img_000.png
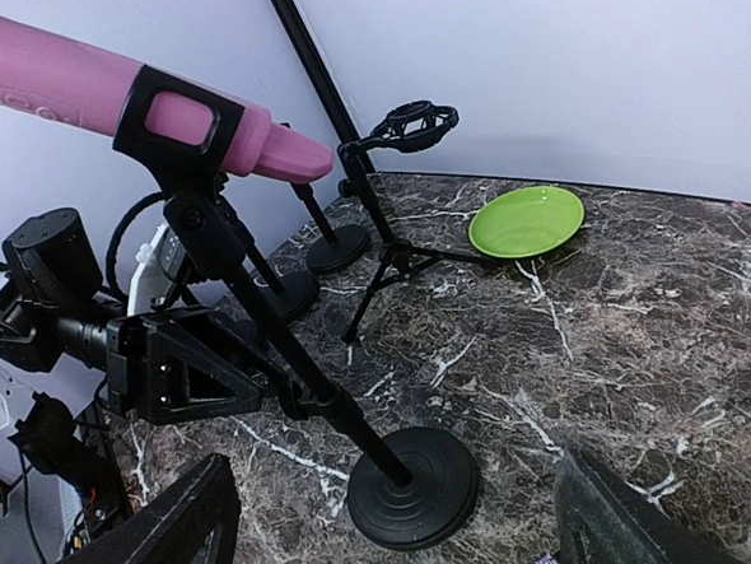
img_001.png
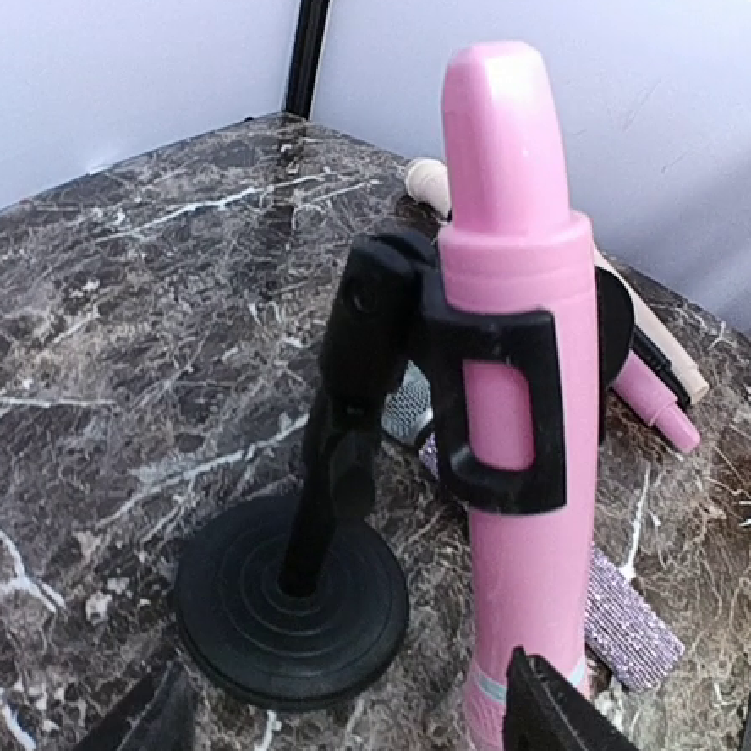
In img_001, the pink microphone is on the right.
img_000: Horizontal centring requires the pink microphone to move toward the right.
